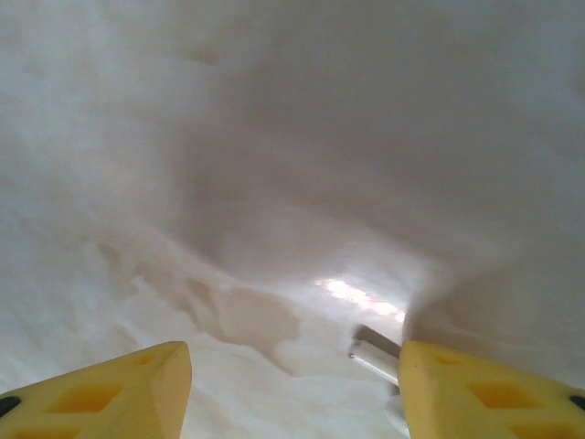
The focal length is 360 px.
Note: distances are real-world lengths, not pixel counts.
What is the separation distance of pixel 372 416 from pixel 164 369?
70 millimetres

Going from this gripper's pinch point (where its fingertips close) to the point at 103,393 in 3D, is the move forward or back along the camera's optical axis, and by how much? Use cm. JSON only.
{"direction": "back", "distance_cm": 2.3}

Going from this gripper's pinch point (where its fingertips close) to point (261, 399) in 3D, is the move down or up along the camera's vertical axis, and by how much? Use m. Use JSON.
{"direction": "down", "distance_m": 0.027}

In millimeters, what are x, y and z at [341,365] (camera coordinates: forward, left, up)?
(108, -15, -43)

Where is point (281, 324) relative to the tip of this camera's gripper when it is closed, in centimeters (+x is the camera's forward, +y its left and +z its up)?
(1.7, 0.4, 0.5)

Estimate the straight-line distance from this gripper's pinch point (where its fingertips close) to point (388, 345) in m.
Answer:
0.03

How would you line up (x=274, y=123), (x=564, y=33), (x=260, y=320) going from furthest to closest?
(x=260, y=320), (x=274, y=123), (x=564, y=33)

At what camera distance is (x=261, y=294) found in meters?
0.11

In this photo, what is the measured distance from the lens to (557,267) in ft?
0.25

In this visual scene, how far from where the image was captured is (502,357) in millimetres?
89

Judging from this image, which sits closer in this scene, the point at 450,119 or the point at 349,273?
the point at 450,119

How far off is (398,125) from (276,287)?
56 mm

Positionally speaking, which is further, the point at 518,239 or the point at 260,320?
the point at 260,320

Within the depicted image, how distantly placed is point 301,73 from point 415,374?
73 mm

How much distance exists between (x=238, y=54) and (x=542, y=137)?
0.07m

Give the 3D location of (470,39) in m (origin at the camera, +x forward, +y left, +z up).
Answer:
(0.067, -0.034, 0.035)

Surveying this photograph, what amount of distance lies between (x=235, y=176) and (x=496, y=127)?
0.202 feet

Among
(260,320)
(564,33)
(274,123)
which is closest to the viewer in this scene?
(564,33)

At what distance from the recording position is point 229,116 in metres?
0.09

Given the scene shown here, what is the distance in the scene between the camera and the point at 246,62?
0.274ft

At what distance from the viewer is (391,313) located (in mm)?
96

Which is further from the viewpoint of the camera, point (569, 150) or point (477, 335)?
point (477, 335)

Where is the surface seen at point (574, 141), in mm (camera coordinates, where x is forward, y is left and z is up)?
(68, -54, 16)

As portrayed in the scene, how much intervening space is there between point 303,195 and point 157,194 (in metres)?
0.05

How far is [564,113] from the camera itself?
0.07 m

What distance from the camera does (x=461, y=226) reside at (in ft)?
0.27

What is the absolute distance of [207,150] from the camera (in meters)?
0.10
